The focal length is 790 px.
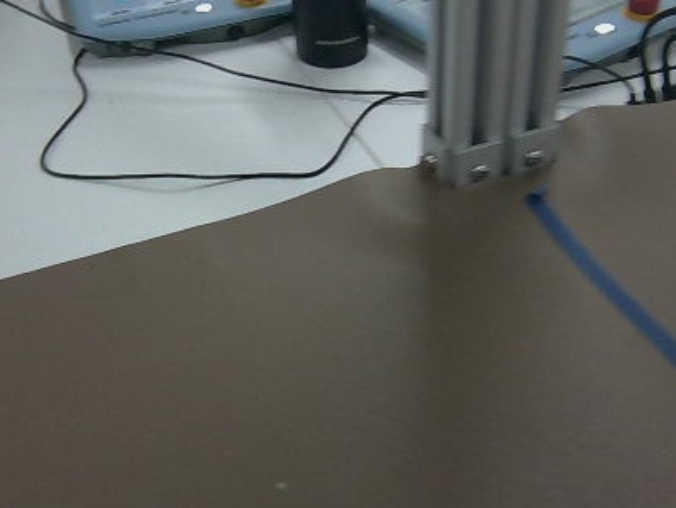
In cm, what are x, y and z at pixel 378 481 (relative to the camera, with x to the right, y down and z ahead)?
(1.5, 8.3, 28.8)

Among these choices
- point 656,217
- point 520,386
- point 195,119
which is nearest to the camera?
point 520,386

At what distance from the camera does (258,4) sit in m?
0.768

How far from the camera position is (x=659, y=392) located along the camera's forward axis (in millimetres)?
314

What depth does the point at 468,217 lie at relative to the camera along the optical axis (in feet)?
1.300

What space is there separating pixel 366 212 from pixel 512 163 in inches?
3.15

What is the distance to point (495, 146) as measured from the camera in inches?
15.66

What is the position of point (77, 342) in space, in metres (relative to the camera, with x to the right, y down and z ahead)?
(-0.114, 0.039, 0.342)

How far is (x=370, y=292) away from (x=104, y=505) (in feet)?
0.474

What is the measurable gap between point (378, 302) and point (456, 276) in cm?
4.0

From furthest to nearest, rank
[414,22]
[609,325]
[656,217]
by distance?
[414,22] → [656,217] → [609,325]

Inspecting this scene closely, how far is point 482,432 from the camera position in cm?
30.3

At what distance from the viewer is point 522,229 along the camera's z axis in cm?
38.9

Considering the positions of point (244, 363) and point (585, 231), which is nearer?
point (244, 363)

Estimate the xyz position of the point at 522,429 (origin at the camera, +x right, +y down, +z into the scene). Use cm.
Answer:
(7.0, 6.7, 30.3)

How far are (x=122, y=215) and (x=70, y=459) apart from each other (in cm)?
30.7

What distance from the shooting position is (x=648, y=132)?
449 mm

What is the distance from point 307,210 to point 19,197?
0.305 m

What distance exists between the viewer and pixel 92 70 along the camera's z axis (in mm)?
752

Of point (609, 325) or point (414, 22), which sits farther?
point (414, 22)

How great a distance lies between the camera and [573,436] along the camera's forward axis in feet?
0.985

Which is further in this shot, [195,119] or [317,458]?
[195,119]

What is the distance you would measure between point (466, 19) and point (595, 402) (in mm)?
174
